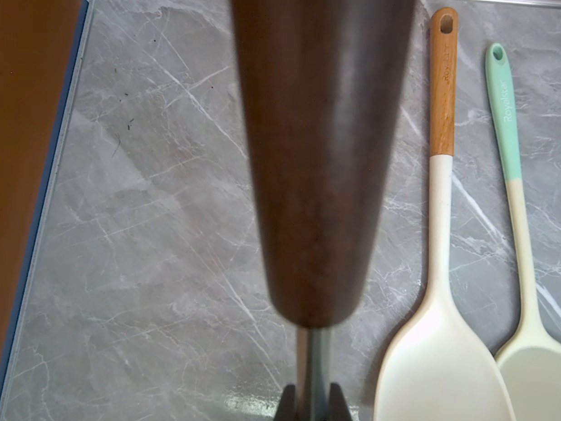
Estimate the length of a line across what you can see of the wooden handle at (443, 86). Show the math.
True size ≈ 12.0 cm
Opposite edges: (443, 154), (444, 7)
Size in pixels = √((444 - 443)² + (154 - 7)²) = 147 px
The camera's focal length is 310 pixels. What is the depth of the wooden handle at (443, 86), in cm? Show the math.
Depth = focal length × true size / size in pixels = 310 × 12.0 / 147 = 25.3 cm
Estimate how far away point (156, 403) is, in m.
0.23
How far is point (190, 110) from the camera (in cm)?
26.9
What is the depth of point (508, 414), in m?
0.20
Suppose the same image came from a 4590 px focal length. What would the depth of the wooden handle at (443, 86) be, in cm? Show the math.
Depth = focal length × true size / size in pixels = 4590 × 12.0 / 147 = 374.7 cm
